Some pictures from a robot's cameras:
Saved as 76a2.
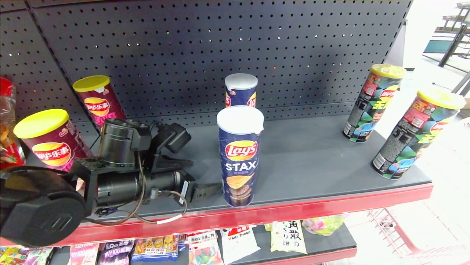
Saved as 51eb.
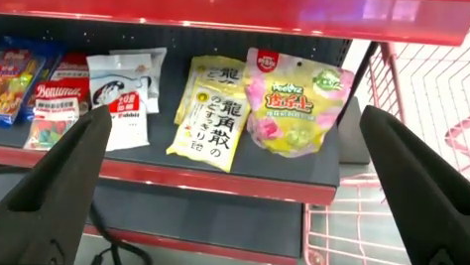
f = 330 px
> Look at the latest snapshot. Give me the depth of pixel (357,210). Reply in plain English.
Roughly 114.6cm.
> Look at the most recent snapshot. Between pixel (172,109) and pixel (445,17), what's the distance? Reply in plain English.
Around 54.3cm.
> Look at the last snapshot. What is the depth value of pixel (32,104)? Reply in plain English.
Close to 70.7cm.
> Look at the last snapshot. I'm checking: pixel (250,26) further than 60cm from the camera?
no
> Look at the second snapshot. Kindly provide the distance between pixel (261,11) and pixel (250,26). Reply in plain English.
The distance is about 1.5cm.
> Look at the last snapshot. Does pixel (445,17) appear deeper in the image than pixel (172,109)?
no
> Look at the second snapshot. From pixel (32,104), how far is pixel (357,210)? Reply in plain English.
Approximately 103.7cm.
